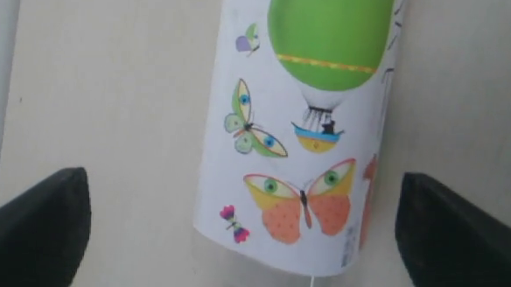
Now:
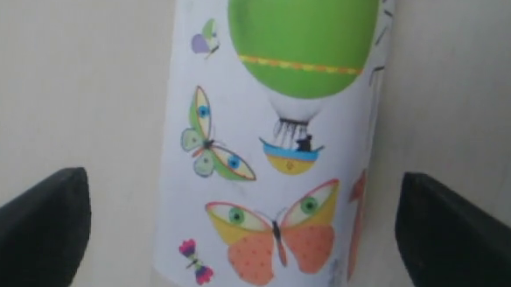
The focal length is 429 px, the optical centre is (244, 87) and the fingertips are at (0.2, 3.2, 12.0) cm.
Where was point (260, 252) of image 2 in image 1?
[289, 216]
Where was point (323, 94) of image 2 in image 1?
[345, 87]
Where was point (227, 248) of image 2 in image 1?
[261, 212]
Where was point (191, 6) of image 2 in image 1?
[236, 13]
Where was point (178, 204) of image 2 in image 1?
[220, 176]
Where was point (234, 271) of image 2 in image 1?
[268, 232]
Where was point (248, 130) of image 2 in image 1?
[282, 116]
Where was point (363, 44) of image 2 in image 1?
[378, 48]
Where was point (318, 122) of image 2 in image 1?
[340, 111]
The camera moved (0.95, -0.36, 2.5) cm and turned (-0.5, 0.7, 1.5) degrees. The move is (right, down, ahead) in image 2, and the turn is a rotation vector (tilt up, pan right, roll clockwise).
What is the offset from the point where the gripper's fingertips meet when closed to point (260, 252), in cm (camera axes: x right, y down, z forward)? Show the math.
Same point in image 1: (289, 216)
Lens distortion: small
Without the rotation = (289, 216) rotated by (0.5, -0.7, -1.5) degrees = (287, 211)
Shift in y = 211 − 252 = -41 px
Pixels from centre = 211 − 87 = 124 px
Depth = (focal length × move down − pixels from centre × move ahead) ÷ shift = (429 × (-0.36) − 124 × 2.5) ÷ (-41) = (-154.44 − 310) ÷ (-41) = -464.44 ÷ (-41) = 11.3 cm
Right of the camera = (x − centre x) × depth ÷ focal length = (260 − 244) × 11.3 ÷ 429 = 0.4 cm
Down from the camera = (y − centre y) × depth ÷ focal length = (252 − 87) × 11.3 ÷ 429 = 4.3 cm
From the fingertips = (right, down, depth) − fingertips = (0.4, 4.3, 11.3) − (0.2, 3.2, 12.0) = (0.2, 1.1, -0.7) cm
Would closing now pinch that exact spot? yes
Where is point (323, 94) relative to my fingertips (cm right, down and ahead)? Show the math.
Same point in image 1: (345, 87)
Lens distortion: small
Without the rotation = (345, 87) rotated by (0.5, -0.7, -1.5) degrees = (339, 81)
Shift in x = 339 − 323 = 16 px
Pixels from centre = 339 − 244 = 95 px
Depth = (focal length × move right − pixels from centre × move ahead) ÷ shift = (429 × 0.95 − 95 × 2.5) ÷ 16 = (407.55 − 237.5) ÷ 16 = 170.05 ÷ 16 = 10.6 cm
Right of the camera = (x − centre x) × depth ÷ focal length = (323 − 244) × 10.6 ÷ 429 = 2.0 cm
Down from the camera = (y − centre y) × depth ÷ focal length = (94 − 87) × 10.6 ÷ 429 = 0.2 cm
From the fingertips = (right, down, depth) − fingertips = (2.0, 0.2, 10.6) − (0.2, 3.2, 12.0) = (1.8, -3.0, -1.4) cm
Would closing now pinch that exact spot? no
